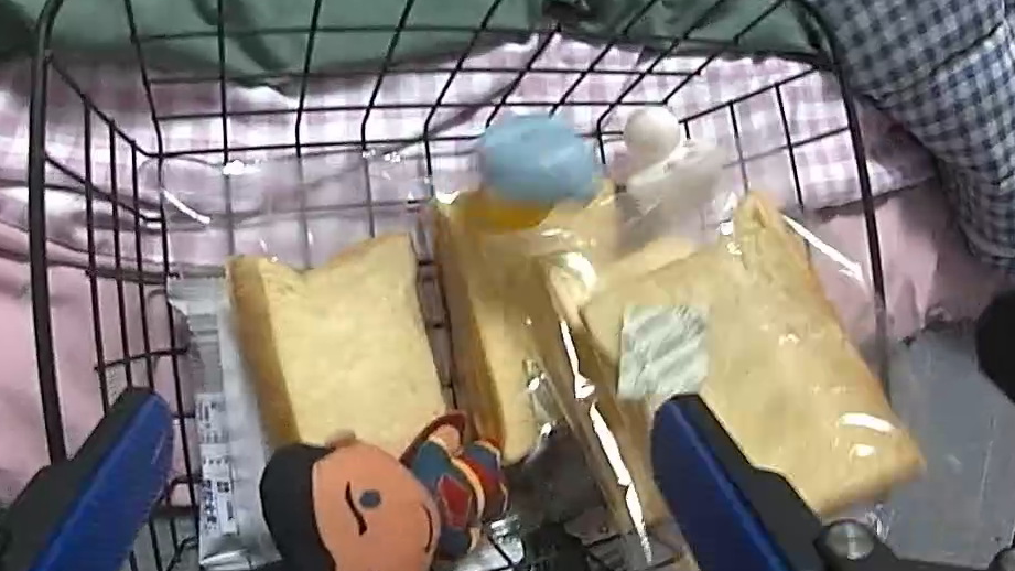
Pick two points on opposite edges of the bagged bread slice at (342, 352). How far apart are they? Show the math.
Actual size ≈ 6.7 cm
Endpoints: (249, 368), (427, 338)
Apparent size = √((427 − 249)² + (368 − 338)²) = 181 px
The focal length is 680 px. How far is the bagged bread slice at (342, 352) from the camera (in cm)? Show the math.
Depth = focal length × actual size / apparent size = 680 × 6.7 / 181 = 25.2 cm
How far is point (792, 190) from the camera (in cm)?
31.0
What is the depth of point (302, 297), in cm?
24.1
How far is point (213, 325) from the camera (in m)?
0.25
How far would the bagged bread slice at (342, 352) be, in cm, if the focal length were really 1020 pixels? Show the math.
Depth = focal length × actual size / apparent size = 1020 × 6.7 / 181 = 37.8 cm
